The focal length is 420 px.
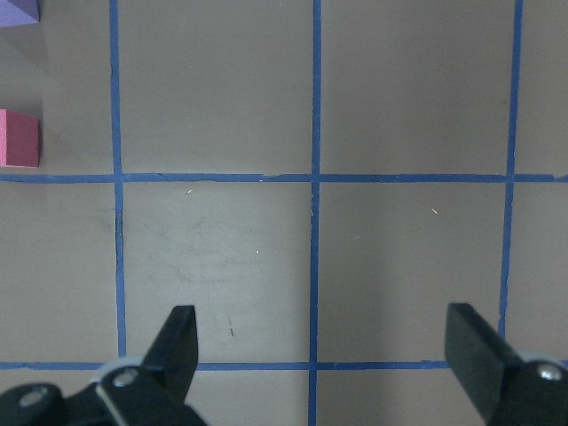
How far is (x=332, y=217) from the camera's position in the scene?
1.683 feet

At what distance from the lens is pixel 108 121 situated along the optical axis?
0.499m

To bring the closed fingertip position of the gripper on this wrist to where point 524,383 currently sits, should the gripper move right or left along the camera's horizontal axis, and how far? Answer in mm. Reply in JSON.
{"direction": "right", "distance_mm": 42}

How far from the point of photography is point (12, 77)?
1.617 ft

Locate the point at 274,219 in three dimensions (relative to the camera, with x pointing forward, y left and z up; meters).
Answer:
(0.512, 0.021, -0.010)

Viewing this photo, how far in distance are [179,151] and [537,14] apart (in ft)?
1.515

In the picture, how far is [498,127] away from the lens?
507 mm

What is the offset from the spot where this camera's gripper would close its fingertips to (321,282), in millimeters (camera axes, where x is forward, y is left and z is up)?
(360, -27, -50)

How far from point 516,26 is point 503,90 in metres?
0.077

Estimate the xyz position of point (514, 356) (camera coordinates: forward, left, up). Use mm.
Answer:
(108, -58, -38)

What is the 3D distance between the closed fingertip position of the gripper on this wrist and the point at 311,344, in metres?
0.389

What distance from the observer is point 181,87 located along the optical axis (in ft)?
1.632

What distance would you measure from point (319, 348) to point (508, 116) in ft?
1.215

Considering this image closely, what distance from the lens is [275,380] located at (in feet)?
1.736

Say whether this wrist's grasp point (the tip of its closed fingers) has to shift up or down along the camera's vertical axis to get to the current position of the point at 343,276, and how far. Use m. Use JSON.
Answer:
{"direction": "down", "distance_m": 0.042}

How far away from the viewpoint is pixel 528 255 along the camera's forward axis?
52.1 cm

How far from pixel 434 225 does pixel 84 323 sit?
454 millimetres

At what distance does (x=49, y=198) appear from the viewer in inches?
19.91

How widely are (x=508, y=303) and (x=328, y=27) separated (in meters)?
0.408

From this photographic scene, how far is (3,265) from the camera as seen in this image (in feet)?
1.678

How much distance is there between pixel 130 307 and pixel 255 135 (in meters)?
0.264

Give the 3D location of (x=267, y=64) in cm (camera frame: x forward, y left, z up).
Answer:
(49.7, 2.8, 17.6)
